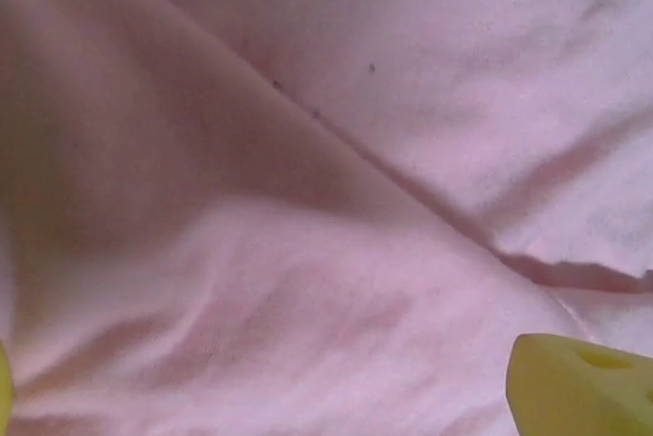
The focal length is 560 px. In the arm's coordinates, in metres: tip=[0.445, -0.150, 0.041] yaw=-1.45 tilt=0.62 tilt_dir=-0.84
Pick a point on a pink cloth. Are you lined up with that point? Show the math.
Pink cloth: at (216, 276)
Going straight down, the gripper lands at: (199, 316)
Offset right in the image ≈ 0.004 m
Offset up in the image ≈ 0.008 m
Image right, in the arm's axes = (cos(yaw), sin(yaw)) = (cos(-1.45), sin(-1.45)) = (0.121, -0.993)
Image up, in the arm's axes = (-sin(yaw), cos(yaw)) = (0.993, 0.121)
Move = offset right × image right + offset up × image up = 0.004 × (0.121, -0.993) + 0.008 × (0.993, 0.121) = (0.008, -0.003) m
Goal = tip + move = (0.445, -0.150) + (0.008, -0.003) = (0.453, -0.153) m
Distance to move = √(0.008² + (-0.003)²) = 0.009 m
Lined up (within 0.02 m)? 0.009 < 0.02, so yes
